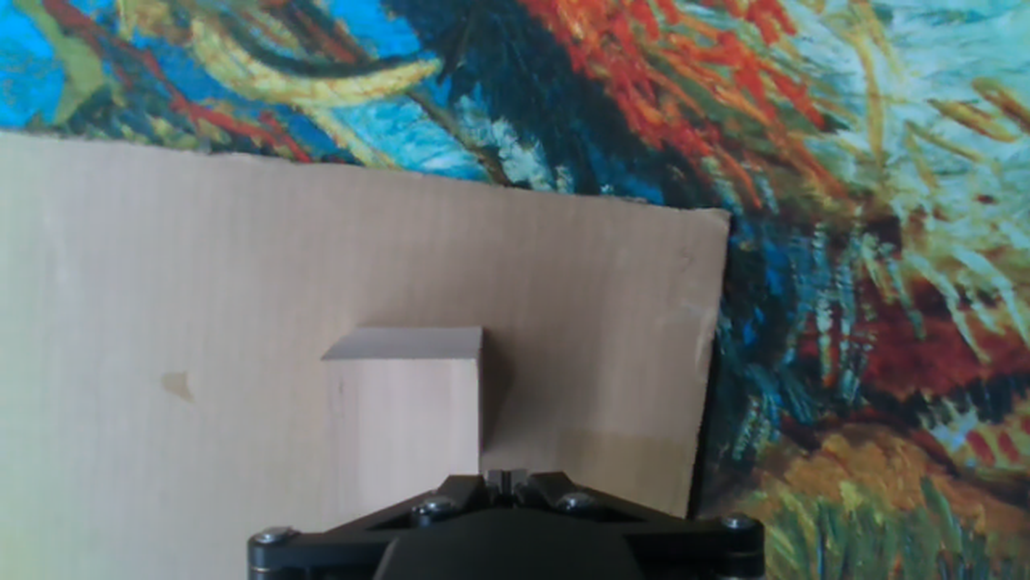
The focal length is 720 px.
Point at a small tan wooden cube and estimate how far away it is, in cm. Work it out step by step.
Position in the image: (407, 401)
Endpoints: (329, 424), (478, 424)
Apparent size = 478 - 329 = 149 px
Physical size ≈ 5.6 cm
Depth = focal length · physical size / apparent size = 720 · 5.6 / 149 = 27.1 cm
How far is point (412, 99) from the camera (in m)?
0.317
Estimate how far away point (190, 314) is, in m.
0.324
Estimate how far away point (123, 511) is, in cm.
33.7
